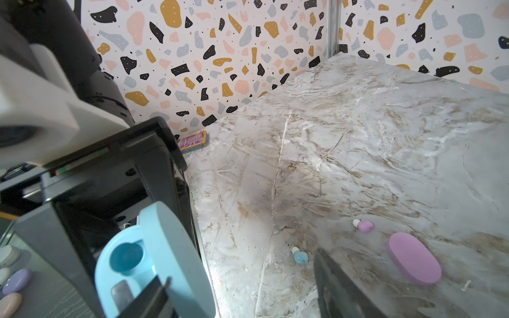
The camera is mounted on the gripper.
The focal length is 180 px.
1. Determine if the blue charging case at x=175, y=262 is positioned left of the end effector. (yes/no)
yes
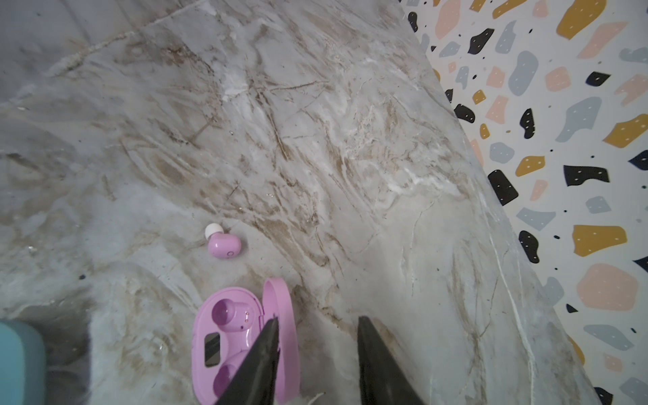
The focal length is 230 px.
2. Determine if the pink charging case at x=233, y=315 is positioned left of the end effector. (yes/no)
yes
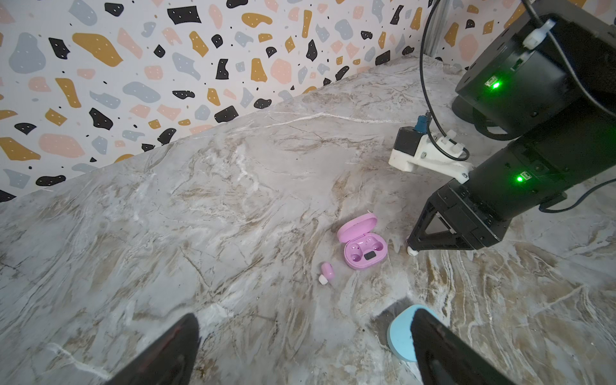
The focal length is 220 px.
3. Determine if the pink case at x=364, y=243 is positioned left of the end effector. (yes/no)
no
